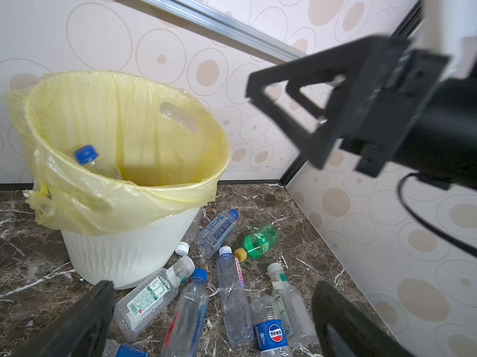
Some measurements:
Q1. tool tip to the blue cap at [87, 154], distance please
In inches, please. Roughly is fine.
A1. Around 12 in to the blue cap at [87, 154].

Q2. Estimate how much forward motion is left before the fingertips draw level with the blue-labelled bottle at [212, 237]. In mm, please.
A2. 314 mm from the fingertips.

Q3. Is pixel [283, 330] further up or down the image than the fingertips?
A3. In the image, pixel [283, 330] appears further down.

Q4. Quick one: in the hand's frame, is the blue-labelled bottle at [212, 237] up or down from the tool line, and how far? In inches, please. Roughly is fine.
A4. For the arm to point straight at the blue-labelled bottle at [212, 237], its up/down shift in the gripper's frame is 10 in down.

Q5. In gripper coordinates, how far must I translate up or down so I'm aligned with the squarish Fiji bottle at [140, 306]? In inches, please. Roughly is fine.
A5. In the end effector's frame, the vertical correction needed to align with the squarish Fiji bottle at [140, 306] is 9 in down.

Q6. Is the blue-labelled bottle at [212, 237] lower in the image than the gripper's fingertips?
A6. No.

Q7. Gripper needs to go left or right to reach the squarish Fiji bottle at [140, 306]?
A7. I'd say left.

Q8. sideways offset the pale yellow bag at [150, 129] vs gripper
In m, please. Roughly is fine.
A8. Approximately 0.13 m to the left.

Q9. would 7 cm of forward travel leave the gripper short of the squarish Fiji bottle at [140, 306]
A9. yes

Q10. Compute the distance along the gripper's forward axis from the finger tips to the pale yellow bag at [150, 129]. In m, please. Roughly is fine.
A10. The pale yellow bag at [150, 129] is 0.37 m ahead.

